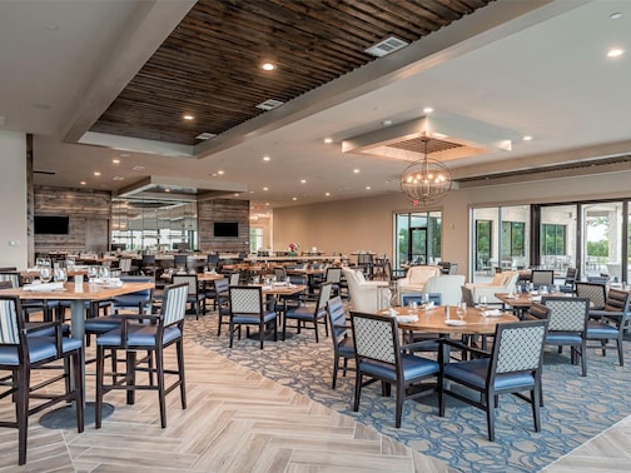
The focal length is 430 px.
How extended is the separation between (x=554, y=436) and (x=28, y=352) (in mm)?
3919

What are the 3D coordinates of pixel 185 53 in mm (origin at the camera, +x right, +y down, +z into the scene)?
(-1413, -2000, 4695)

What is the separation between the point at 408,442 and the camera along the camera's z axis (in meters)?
3.24

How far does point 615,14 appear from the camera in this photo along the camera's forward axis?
3.73m

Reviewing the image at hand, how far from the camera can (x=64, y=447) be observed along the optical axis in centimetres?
313

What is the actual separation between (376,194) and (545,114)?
35.6 ft

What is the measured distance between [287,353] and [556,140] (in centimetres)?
676

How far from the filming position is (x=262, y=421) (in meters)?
3.62

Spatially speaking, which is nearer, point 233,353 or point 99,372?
point 99,372

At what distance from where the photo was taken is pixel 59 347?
10.5 feet

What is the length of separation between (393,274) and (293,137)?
792 centimetres

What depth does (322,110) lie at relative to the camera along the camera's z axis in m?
5.94

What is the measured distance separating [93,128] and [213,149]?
215 cm

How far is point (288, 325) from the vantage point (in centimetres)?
760

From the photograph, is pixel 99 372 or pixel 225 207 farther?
pixel 225 207

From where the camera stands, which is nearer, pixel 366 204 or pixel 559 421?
pixel 559 421

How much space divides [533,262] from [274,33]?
11.3 metres

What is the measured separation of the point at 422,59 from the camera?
4320 mm

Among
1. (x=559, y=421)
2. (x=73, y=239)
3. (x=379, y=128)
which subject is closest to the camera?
(x=559, y=421)

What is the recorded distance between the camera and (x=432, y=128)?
6668 mm

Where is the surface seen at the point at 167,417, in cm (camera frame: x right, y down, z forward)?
(-126, 153, 365)

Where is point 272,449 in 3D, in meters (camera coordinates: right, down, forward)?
(-0.31, 1.55, 3.12)

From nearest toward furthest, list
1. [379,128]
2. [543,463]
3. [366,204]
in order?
[543,463], [379,128], [366,204]
